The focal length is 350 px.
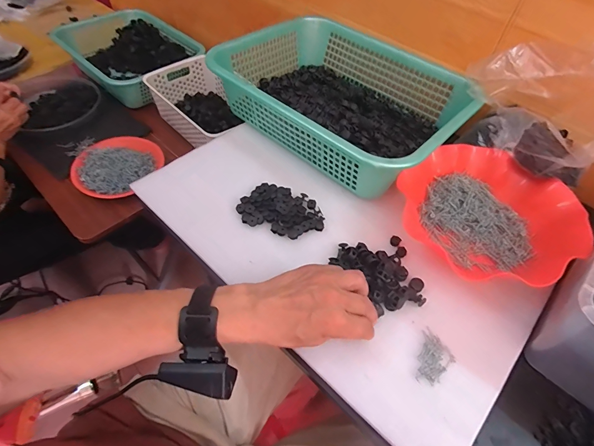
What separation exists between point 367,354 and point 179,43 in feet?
3.579

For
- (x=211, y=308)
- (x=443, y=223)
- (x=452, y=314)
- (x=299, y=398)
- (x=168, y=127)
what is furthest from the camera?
(x=168, y=127)

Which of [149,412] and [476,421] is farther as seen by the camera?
[149,412]

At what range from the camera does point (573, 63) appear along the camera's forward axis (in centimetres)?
46.5

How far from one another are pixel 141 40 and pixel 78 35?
0.208 metres

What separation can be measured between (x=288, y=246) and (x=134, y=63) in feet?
3.034

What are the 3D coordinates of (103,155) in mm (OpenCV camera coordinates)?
(-448, -156, 799)

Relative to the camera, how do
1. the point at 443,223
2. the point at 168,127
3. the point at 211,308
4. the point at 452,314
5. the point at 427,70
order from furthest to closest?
the point at 168,127, the point at 427,70, the point at 443,223, the point at 452,314, the point at 211,308

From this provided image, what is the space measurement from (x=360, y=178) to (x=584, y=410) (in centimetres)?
35.2

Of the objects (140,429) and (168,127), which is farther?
(168,127)

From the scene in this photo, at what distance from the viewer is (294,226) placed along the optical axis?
0.470 meters

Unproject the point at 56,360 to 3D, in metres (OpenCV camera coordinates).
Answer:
(-0.215, 0.123, 0.310)

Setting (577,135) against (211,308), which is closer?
(211,308)

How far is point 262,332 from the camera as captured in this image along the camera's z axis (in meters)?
0.331

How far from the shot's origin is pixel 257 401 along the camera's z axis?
0.498 meters

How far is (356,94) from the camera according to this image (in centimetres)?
64.4

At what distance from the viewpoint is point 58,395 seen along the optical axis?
28.92 inches

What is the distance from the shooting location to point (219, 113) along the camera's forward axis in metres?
0.895

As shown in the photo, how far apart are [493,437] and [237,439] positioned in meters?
0.318

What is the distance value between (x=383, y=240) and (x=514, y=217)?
0.194m

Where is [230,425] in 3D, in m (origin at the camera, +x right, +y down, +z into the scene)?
(-0.090, 0.276, 0.472)

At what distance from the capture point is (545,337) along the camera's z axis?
1.202ft

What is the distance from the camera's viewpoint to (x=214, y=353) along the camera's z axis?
1.104 feet
